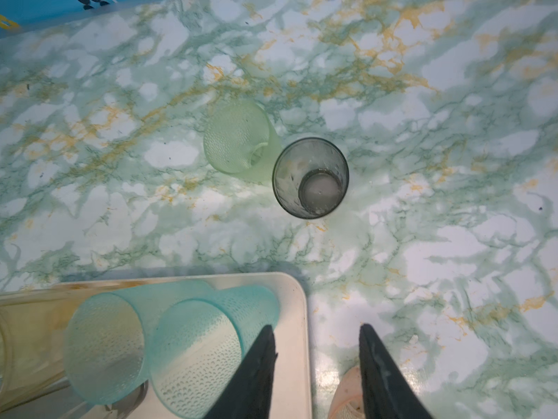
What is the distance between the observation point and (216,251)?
32.1cm

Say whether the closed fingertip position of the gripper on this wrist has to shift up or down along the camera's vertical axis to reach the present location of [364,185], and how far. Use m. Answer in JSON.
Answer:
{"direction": "up", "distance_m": 0.077}

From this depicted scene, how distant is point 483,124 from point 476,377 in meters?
0.26

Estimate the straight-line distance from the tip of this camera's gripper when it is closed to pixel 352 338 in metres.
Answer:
0.20

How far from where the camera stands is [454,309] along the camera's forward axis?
0.763 ft

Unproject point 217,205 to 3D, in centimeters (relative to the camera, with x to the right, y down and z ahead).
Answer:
(-7.9, -0.5, 32.8)

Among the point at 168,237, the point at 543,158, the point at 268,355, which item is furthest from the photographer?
the point at 168,237

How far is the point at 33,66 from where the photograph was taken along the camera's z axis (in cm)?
45.4

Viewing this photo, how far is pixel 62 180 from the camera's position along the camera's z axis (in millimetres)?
408

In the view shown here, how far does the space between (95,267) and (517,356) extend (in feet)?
1.73

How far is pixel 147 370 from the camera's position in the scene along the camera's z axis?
0.644ft

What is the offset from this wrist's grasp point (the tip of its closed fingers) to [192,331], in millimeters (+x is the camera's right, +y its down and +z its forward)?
(-76, 35, 91)

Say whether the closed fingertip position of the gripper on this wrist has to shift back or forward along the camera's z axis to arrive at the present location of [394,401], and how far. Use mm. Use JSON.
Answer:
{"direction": "back", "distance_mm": 37}

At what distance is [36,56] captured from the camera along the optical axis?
0.46 metres

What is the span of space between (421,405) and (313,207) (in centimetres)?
23.3

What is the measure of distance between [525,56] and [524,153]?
11.4 cm

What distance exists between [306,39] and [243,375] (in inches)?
14.57

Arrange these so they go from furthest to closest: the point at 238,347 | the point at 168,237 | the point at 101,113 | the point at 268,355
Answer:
1. the point at 101,113
2. the point at 168,237
3. the point at 238,347
4. the point at 268,355

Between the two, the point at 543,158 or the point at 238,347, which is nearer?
the point at 238,347

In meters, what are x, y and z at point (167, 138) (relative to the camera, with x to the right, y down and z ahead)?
(-0.158, -0.098, 0.364)

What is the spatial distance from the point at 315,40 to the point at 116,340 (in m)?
0.38

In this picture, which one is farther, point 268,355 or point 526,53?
point 526,53

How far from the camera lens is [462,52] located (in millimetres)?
260

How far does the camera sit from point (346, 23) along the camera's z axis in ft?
1.01

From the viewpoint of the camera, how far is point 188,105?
1.185 feet

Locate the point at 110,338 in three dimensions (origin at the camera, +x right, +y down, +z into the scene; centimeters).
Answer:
(-13.2, 9.5, 20.8)

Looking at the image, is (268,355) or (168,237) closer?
(268,355)
